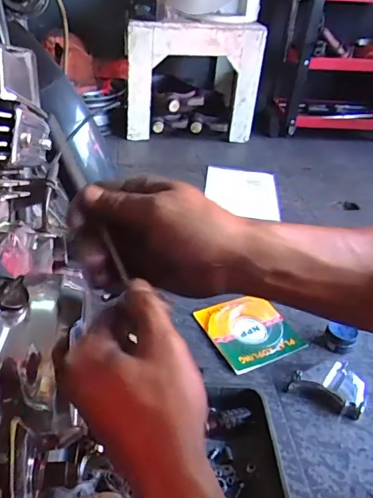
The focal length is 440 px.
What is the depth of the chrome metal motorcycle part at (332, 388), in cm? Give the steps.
Opposite edges: (293, 374), (365, 405)
Actual span ~ 14.6 cm
Span in pixels = sqrt((365 - 293)**2 + (405 - 374)**2) = 78 px
Distance from the camera = focal length * actual span / span in pixels = 440 * 14.6 / 78 = 82.4 cm
